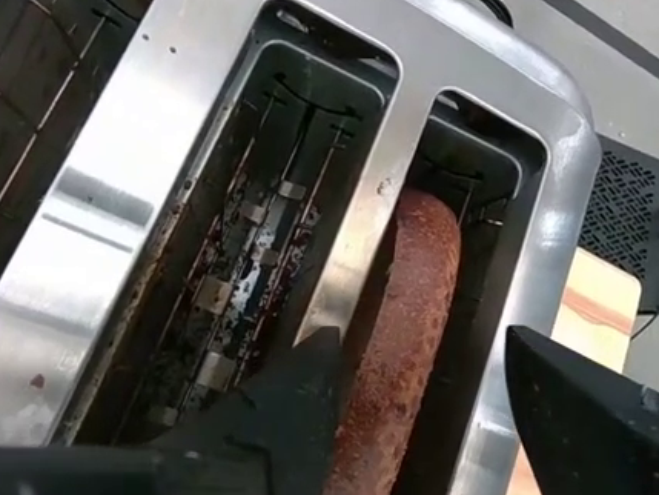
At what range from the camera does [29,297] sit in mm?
96

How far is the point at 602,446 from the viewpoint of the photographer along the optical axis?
6.4cm

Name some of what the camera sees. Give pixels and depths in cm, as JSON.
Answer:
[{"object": "brown slice", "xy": [398, 342], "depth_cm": 10.9}]

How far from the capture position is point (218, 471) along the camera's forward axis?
1.79 inches

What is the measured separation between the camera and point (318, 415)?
81 millimetres

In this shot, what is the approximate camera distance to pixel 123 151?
10.2 cm

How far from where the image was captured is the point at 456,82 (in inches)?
4.93

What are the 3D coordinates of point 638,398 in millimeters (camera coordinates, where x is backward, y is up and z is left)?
(-66, -22, -44)

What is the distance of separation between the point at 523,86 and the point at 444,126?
0.02 meters

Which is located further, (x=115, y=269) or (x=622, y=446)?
(x=115, y=269)

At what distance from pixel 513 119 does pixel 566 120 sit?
16mm

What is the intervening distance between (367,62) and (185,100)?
1.85 inches

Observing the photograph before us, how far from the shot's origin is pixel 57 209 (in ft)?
0.33

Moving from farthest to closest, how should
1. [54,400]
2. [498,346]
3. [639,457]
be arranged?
[498,346] > [54,400] > [639,457]

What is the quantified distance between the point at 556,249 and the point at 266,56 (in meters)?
0.09

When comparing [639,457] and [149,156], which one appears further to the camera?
[149,156]

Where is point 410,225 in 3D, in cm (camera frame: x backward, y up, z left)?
(-11.9, 0.5, -2.0)

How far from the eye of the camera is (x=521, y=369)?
90 mm
